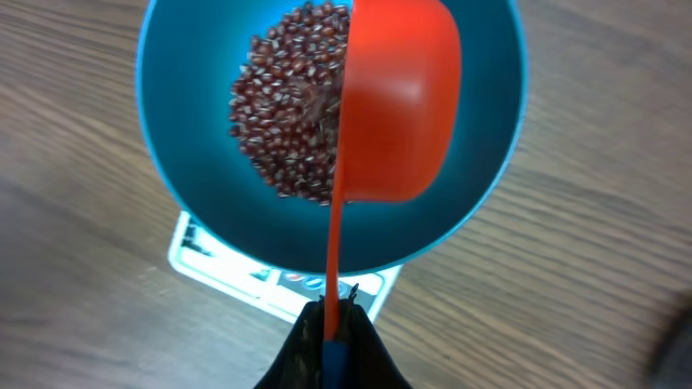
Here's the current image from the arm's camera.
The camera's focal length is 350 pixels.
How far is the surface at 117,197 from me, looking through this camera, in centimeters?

Approximately 26.6 centimeters.

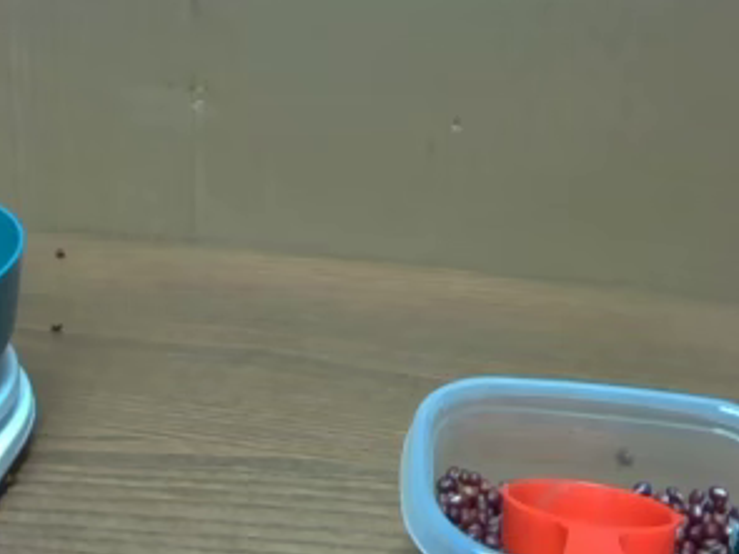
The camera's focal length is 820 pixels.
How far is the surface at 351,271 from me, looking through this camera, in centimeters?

Approximately 61.0 centimeters.

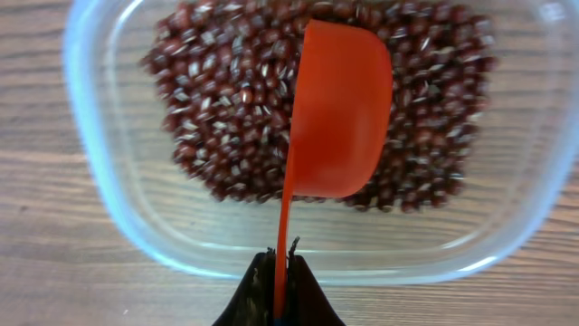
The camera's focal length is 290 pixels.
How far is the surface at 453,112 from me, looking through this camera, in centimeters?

Approximately 12.3 centimeters.

